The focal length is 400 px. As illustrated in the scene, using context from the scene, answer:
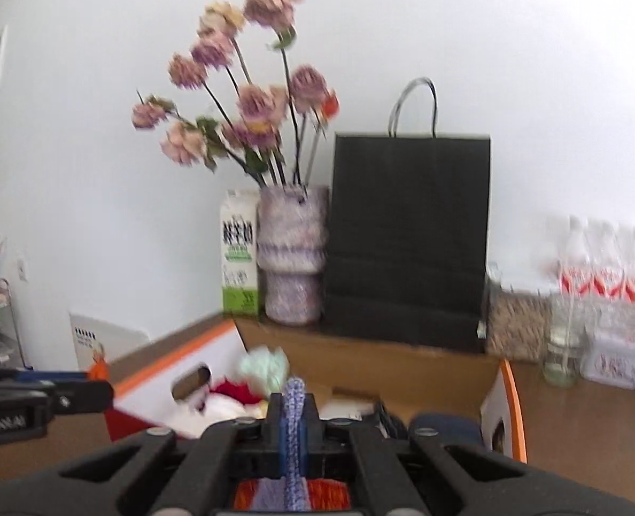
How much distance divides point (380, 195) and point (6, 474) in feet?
1.981

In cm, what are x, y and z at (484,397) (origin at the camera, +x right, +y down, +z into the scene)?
(18.6, 14.6, 38.9)

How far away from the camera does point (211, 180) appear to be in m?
0.855

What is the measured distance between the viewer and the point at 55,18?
1.039 metres

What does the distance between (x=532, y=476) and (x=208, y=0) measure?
3.383 feet

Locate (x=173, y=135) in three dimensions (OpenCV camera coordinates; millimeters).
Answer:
(-228, -205, 595)

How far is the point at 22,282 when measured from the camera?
1313 millimetres

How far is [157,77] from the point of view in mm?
877

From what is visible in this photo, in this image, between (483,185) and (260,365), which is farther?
(483,185)

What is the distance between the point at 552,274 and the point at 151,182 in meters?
0.903

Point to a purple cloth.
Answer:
(292, 439)

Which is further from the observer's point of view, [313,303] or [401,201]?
[313,303]

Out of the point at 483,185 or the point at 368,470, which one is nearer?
the point at 368,470

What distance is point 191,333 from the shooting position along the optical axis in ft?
2.087

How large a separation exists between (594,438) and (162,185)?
97.9cm

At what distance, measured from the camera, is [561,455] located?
0.309 m

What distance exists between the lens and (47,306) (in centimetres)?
125.1

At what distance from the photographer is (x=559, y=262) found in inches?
21.93
